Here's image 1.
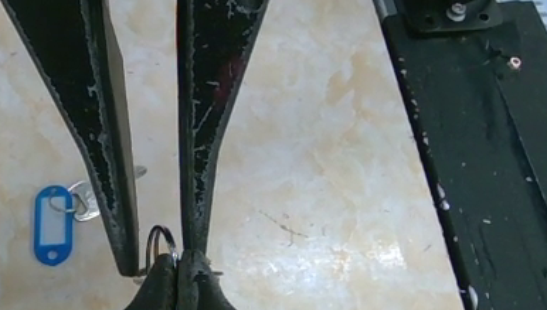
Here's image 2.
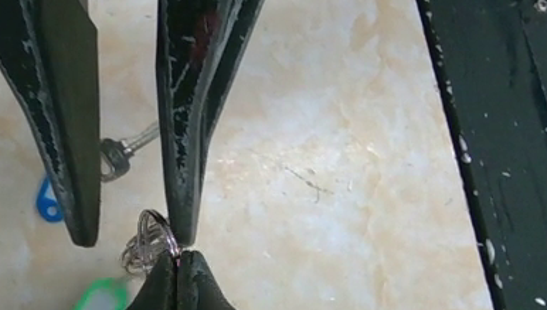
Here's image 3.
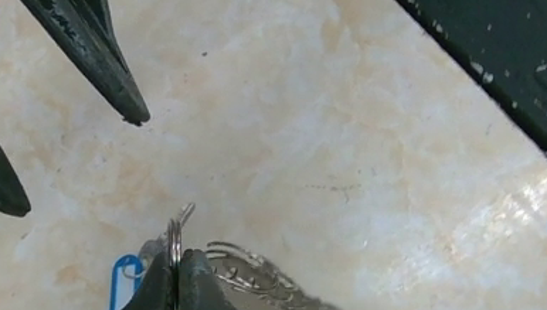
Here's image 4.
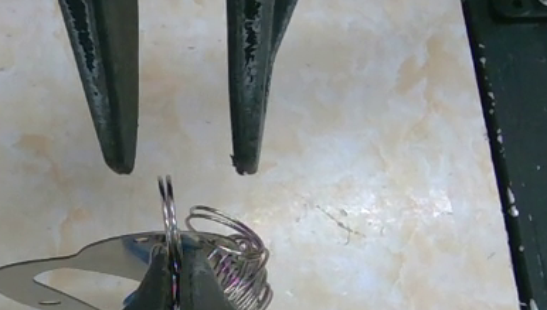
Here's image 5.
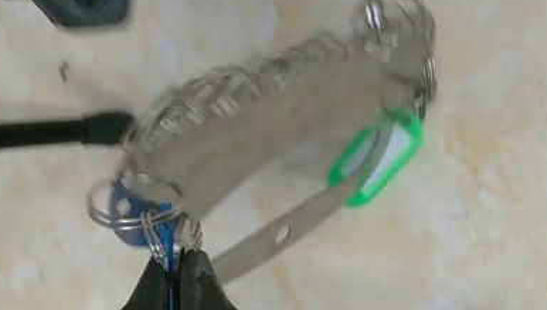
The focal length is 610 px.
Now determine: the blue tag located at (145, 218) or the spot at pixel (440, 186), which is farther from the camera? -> The spot at pixel (440, 186).
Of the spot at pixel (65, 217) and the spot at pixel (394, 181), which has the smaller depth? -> The spot at pixel (394, 181).
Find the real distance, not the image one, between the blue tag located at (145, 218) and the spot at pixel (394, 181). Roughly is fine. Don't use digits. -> One hundred fifty-three millimetres.
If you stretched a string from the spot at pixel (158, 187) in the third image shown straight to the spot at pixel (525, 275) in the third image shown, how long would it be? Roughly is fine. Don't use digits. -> Two hundred twenty-three millimetres.
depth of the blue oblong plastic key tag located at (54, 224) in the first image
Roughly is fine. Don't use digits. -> Three hundred forty-one millimetres.
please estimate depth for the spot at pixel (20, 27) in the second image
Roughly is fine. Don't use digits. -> One hundred nineteen millimetres.
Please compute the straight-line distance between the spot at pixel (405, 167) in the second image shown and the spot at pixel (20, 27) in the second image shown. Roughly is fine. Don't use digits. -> Three hundred three millimetres.
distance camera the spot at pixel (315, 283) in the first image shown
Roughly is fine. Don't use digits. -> Three hundred fifty-five millimetres.
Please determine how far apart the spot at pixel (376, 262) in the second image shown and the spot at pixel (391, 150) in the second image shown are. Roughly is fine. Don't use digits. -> Seventy-one millimetres.
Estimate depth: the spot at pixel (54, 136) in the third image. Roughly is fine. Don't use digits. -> Four hundred sixty-seven millimetres.
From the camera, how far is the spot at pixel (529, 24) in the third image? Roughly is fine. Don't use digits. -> Three hundred sixty-three millimetres.
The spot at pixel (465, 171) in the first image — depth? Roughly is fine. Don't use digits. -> Four hundred seven millimetres.
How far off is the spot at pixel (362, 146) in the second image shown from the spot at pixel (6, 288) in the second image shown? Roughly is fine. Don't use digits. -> Two hundred twenty-five millimetres.
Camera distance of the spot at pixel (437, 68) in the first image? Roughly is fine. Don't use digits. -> Four hundred forty-five millimetres.
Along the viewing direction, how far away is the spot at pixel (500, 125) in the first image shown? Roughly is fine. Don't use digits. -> Four hundred twenty-nine millimetres.
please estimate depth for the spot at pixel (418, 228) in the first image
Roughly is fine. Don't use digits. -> Three hundred eighty-four millimetres.
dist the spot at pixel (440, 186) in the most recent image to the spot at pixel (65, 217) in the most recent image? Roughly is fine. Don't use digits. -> One hundred ninety-seven millimetres.
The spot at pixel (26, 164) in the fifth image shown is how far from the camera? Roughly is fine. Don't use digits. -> Three hundred thirty-eight millimetres.
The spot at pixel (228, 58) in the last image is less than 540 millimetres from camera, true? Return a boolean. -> True
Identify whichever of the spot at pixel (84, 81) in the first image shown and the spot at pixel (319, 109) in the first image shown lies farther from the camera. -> The spot at pixel (319, 109) in the first image shown.
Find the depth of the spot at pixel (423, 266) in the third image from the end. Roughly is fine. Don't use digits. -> Three hundred twenty-two millimetres.
